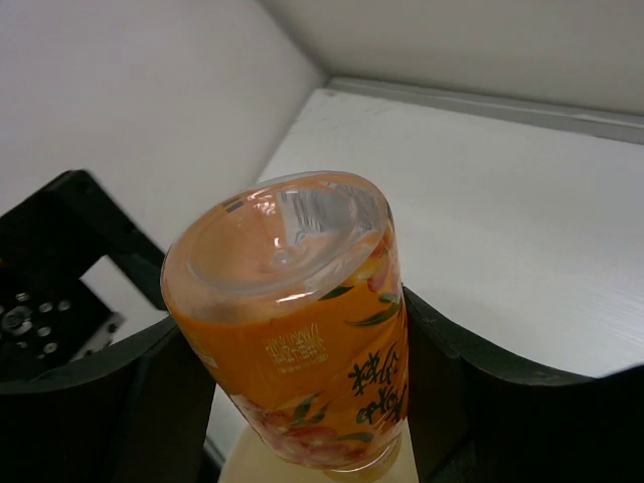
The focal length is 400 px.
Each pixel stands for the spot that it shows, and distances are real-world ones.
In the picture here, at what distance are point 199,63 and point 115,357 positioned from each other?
0.765 m

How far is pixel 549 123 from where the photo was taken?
582 millimetres

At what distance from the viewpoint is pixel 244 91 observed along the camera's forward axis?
81.1 centimetres

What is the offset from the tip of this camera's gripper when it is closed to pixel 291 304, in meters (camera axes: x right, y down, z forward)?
(-0.002, -0.007, -0.066)

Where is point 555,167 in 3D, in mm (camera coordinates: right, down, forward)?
(323, -107, 549)

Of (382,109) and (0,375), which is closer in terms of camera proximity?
(0,375)

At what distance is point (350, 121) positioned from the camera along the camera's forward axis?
0.797m

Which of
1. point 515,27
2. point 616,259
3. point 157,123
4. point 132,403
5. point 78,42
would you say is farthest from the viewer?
point 157,123

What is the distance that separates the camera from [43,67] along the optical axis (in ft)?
1.926

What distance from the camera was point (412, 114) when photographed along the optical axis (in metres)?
0.721

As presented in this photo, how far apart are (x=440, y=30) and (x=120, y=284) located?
2.368 feet

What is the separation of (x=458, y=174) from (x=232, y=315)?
1.966ft

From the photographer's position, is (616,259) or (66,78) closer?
(616,259)

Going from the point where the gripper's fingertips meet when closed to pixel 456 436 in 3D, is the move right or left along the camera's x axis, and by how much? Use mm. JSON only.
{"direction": "right", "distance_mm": 31}

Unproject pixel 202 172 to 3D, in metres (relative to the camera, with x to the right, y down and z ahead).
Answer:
(-0.247, -0.146, 0.810)

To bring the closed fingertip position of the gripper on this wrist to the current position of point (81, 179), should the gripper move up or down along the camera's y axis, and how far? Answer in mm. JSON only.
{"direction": "up", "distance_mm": 55}

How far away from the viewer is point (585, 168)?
52.9 cm

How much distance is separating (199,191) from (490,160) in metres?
0.553

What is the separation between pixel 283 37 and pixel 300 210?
2.757 feet

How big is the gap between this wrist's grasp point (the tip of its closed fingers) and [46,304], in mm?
160

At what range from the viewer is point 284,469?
1.309ft

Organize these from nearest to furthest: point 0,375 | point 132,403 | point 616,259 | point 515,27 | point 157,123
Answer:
point 132,403 → point 0,375 → point 616,259 → point 515,27 → point 157,123

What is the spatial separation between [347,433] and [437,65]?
0.697m

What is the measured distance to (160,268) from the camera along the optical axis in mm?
228

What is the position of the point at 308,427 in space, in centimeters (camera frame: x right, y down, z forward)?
(-0.4, 4.7, 10.3)

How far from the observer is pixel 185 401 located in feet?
0.341

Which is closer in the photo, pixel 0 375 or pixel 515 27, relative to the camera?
pixel 0 375
